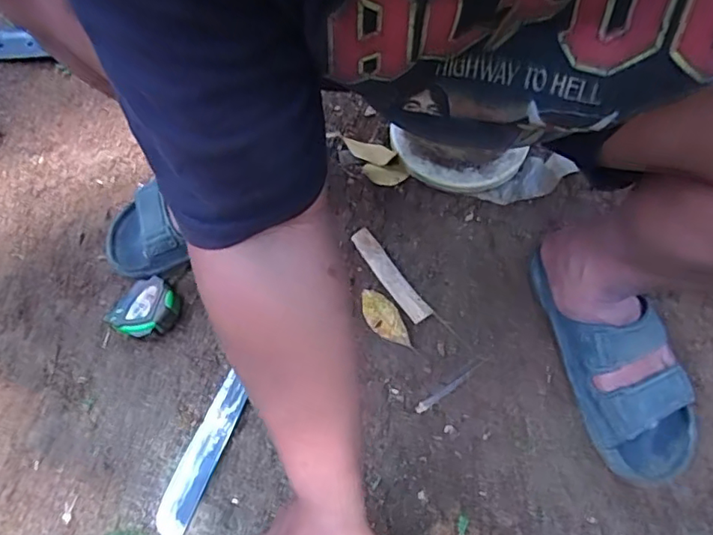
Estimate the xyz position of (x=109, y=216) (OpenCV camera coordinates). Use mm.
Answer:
(-342, -71, 766)

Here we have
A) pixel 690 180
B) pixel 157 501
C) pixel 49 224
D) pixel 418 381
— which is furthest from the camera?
pixel 49 224

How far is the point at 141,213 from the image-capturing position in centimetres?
70.9

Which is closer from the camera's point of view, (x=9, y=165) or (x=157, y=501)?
(x=157, y=501)

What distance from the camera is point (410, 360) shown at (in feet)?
2.243

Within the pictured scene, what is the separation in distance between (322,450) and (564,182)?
1.867ft

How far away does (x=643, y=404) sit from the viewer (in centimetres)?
61.2

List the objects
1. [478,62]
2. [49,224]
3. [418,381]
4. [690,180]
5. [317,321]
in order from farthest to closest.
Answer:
[49,224]
[418,381]
[690,180]
[317,321]
[478,62]

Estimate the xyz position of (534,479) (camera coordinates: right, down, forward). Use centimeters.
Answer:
(19.4, 23.2, 63.1)

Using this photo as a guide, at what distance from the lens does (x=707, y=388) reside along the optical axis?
68.2 cm

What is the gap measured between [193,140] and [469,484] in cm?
50.5

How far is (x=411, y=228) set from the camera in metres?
0.766

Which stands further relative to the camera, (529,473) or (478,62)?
(529,473)

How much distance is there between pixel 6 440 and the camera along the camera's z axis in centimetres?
62.9

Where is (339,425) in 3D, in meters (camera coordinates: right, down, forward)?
(-0.012, 0.108, 0.388)

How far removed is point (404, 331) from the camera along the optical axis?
0.695 meters

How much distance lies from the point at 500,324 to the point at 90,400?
0.500 metres

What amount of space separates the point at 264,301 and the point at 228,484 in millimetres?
354

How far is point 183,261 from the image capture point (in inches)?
28.23

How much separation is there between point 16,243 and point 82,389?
238mm

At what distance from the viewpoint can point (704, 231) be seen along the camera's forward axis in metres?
0.407

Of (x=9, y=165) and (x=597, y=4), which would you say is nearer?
(x=597, y=4)

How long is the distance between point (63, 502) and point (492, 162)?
0.675 metres
